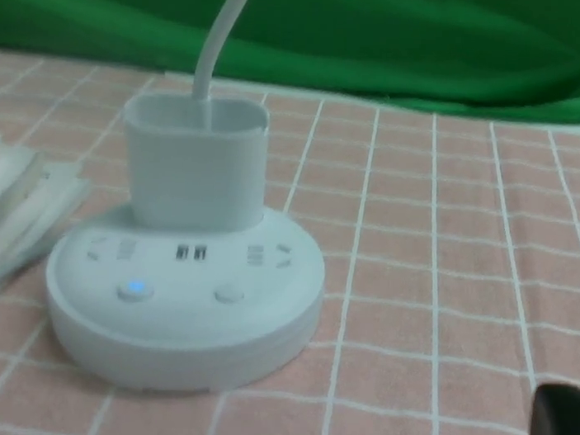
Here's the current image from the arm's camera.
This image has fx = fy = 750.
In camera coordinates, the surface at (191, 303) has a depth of 34.8 centimetres.
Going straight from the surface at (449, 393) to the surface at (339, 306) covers 7.9 centimetres.
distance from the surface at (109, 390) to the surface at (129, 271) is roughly 5.7 centimetres
